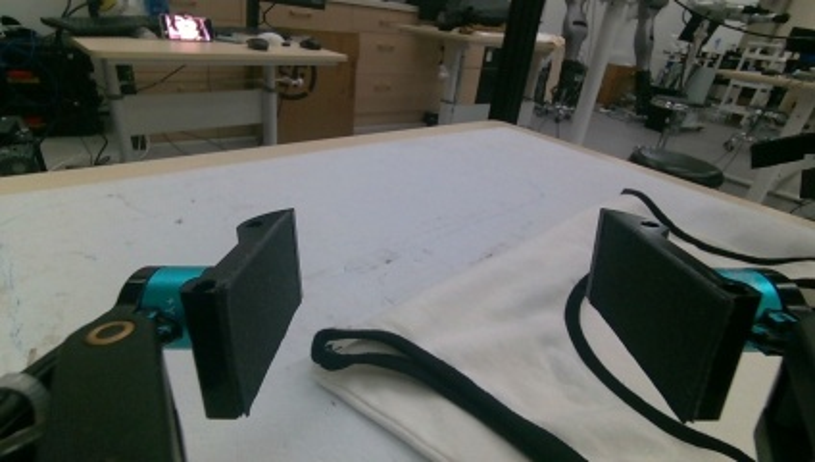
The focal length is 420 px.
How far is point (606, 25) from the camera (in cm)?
201.7
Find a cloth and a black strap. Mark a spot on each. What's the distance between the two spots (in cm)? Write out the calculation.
Cloth: at (485, 320), depth ≈ 23.5 cm
Black strap: at (516, 436), depth ≈ 17.0 cm
Gap in the image plane ≈ 3.3 cm
Depth gap = 23.5 - 17.0 = 6.5 cm
Straight-line distance = sqrt(gap in the image plane^2 + depth gap^2) = sqrt(3.3^2 + 6.5^2) = 7.3 cm
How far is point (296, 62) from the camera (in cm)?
145.1
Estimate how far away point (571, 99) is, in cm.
240.4
